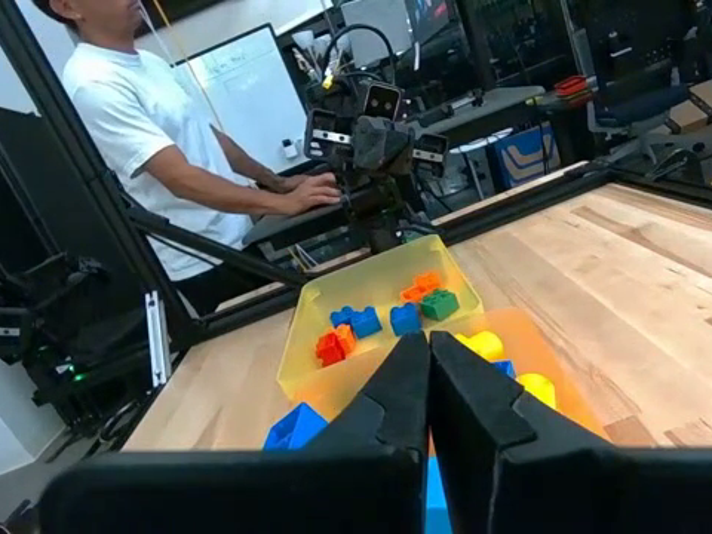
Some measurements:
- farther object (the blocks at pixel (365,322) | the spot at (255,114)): The spot at (255,114).
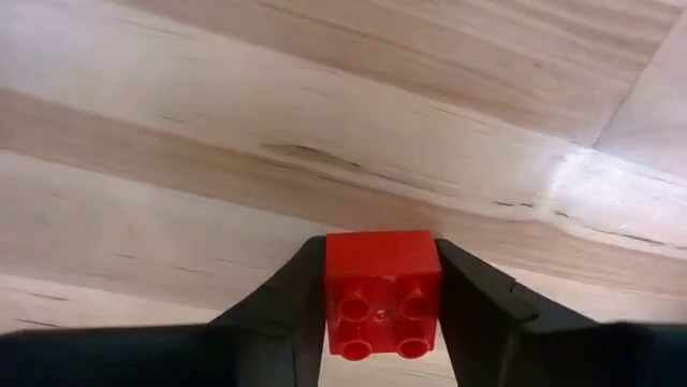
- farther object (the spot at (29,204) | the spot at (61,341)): The spot at (29,204).
